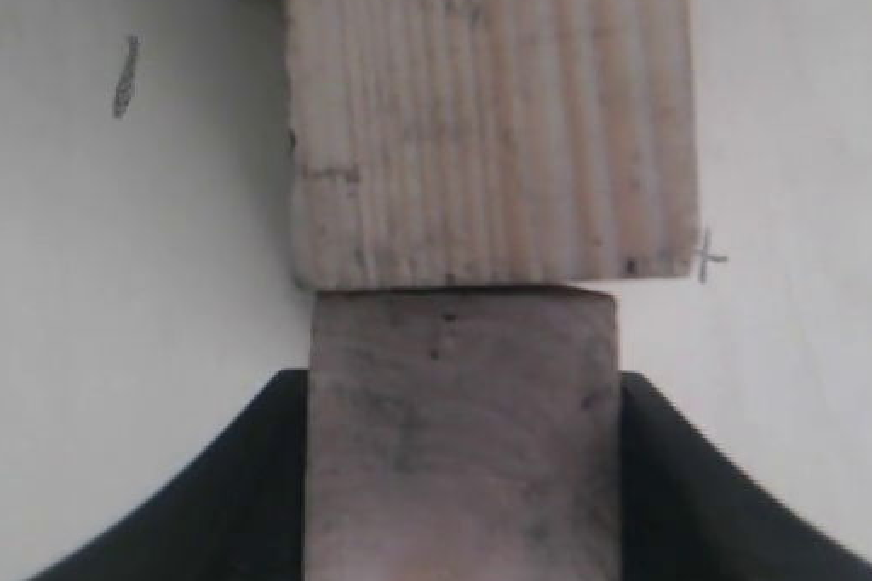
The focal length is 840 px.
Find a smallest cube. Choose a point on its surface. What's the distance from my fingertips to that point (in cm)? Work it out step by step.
Where the fingertips would meet: pixel (452, 422), depth ≈ 12.0 cm
Smallest cube: pixel (462, 481), depth ≈ 9.0 cm
Forward = object depth − fingertip depth = 9.0 − 12.0 = -3.0 cm
Right of the fingertips ≈ 0.1 cm
Down from the fingertips ≈ -0.2 cm
Straight-line distance = √(forward² + right² + down²) = √((-3.0)² + 0.1² + (-0.2)²) = 3.0 cm
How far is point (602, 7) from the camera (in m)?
0.095
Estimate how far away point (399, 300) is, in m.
0.096
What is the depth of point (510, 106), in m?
0.093
